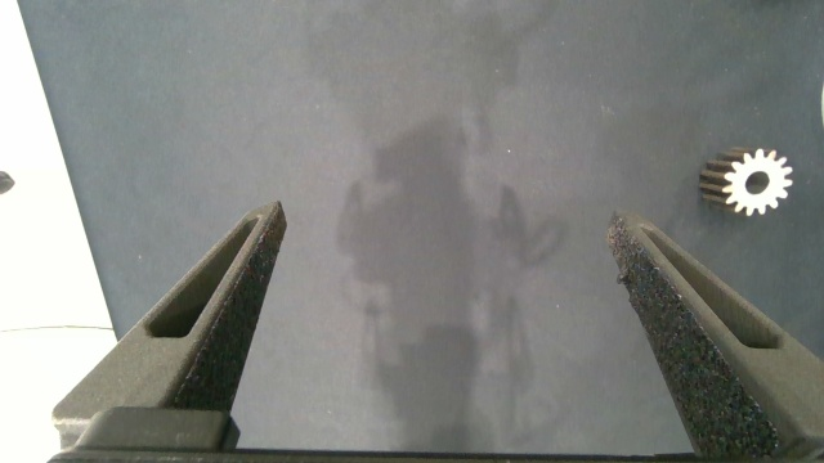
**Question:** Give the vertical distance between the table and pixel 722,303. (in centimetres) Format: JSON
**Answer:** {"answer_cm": 21.1}

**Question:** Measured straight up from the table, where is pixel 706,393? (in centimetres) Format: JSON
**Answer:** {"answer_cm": 22.3}

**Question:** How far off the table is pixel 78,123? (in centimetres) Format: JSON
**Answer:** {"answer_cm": 0.0}

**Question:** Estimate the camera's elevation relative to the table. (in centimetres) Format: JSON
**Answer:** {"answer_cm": 29.6}

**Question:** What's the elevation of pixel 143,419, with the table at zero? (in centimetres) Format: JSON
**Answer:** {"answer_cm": 24.5}

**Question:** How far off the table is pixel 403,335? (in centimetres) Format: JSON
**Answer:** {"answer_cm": 0.0}

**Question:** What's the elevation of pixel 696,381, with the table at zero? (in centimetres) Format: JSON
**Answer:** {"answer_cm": 21.9}

